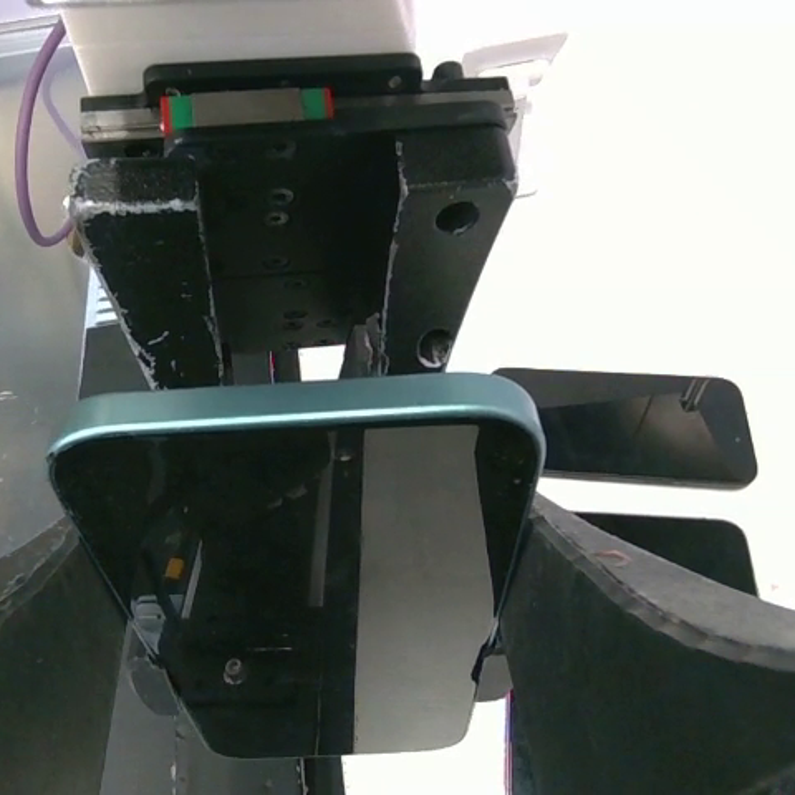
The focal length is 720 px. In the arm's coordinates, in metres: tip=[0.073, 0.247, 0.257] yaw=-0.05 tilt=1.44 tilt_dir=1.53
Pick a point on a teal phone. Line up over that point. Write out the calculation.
Teal phone: pixel (297, 512)
Going straight down, the gripper lands at: (356, 699)
Error right in the image ≈ 0.001 m
Error up in the image ≈ -0.018 m, ignoring height (the point only appears above the landing spot because of the viewpoint)
Image right, in the arm's axes = (cos(yaw), sin(yaw)) = (cos(-0.05), sin(-0.05)) = (0.999, -0.050)
Image up, in the arm's axes = (-sin(yaw), cos(yaw)) = (0.050, 0.999)
Move = error right · image right + error up · image up = 0.001 · (0.999, -0.050) + (-0.018) · (0.050, 0.999) = (0.000, -0.018) m
Target = tip + move = (0.073, 0.247) + (0.000, -0.018) = (0.073, 0.229) m
Distance to move = √(0.000² + (-0.018)²) = 0.018 m
Lined up already (within 0.02 m)? 0.018 < 0.02, so yes
